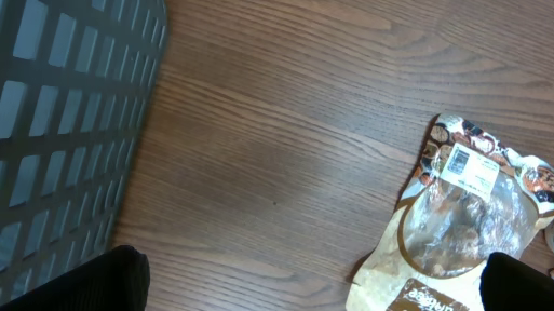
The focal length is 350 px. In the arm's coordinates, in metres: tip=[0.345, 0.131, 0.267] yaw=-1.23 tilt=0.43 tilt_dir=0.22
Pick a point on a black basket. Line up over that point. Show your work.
Black basket: pixel (67, 22)
Going straight down, the gripper lands at: (296, 167)
Gap right in the picture ≈ -0.121 m
Gap up in the picture ≈ 0.093 m
Picture right, in the arm's axes = (cos(yaw), sin(yaw)) = (cos(-1.23), sin(-1.23)) = (0.334, -0.942)
Picture up, in the arm's axes = (-sin(yaw), cos(yaw)) = (0.942, 0.334)
Move = gap right × picture right + gap up × picture up = -0.121 × (0.334, -0.942) + 0.093 × (0.942, 0.334) = (0.047, 0.145) m
Target = tip + move = (0.345, 0.131) + (0.047, 0.145) = (0.392, 0.276) m
Distance to move = √(0.047² + 0.145²) = 0.152 m
Lined up before the move (within 0.02 m)? 0.152 ≥ 0.02, so no
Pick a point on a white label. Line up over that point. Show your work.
White label: pixel (470, 171)
Going straight down, the gripper lands at: (296, 167)
Gap right in the picture ≈ 0.171 m
Gap up in the picture ≈ 0.002 m
Picture right, in the arm's axes = (cos(yaw), sin(yaw)) = (cos(-1.23), sin(-1.23)) = (0.334, -0.942)
Picture up, in the arm's axes = (-sin(yaw), cos(yaw)) = (0.942, 0.334)
Move = gap right × picture right + gap up × picture up = 0.171 × (0.334, -0.942) + 0.002 × (0.942, 0.334) = (0.059, -0.160) m
Target = tip + move = (0.345, 0.131) + (0.059, -0.160) = (0.404, -0.029) m
Distance to move = √(0.059² + (-0.160)²) = 0.171 m
Lined up before the move (within 0.02 m)? 0.171 ≥ 0.02, so no
